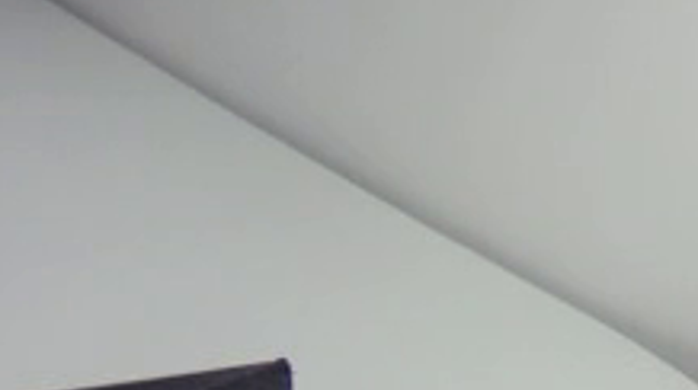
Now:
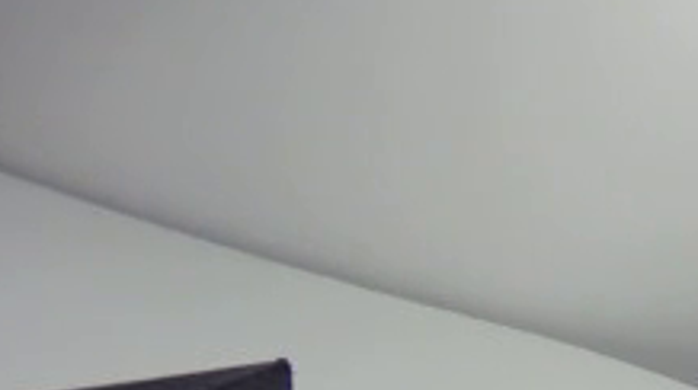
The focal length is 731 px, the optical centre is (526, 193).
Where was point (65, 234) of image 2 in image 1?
[186, 140]
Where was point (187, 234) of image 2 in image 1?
[306, 157]
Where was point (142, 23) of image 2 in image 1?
out of view
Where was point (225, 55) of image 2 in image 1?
out of view
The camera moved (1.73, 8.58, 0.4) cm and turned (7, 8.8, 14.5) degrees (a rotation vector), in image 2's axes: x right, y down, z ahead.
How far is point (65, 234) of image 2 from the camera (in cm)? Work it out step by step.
Same point in image 1: (186, 140)
Lens distortion: too large to triangulate
Depth by eye ≈ 61.9 cm
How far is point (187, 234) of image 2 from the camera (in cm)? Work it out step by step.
Same point in image 1: (306, 157)
Lens distortion: too large to triangulate
Depth by eye ≈ 74.9 cm
